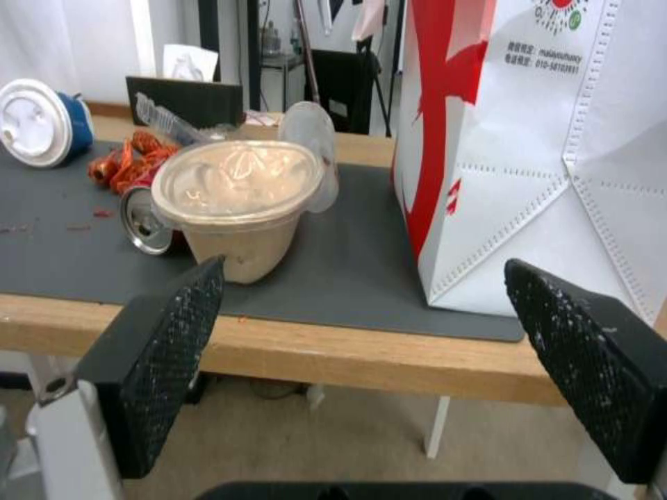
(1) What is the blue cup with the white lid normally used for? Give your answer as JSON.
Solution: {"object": "blue cup with white lid", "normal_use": "holding a drink"}
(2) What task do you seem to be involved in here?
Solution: Probably clearing up after a meal
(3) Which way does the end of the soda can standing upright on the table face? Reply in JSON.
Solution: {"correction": "the soda can is not upright; it is lying on its side", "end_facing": "towards you"}
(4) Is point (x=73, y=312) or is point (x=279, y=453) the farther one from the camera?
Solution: Point (x=279, y=453).
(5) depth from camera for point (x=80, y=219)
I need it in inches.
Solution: 15.3 inches.
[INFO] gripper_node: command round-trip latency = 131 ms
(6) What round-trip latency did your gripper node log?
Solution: 131 ms
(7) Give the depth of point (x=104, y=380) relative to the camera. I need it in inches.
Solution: 2.8 inches.
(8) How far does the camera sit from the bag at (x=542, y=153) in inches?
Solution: 9.6 inches.
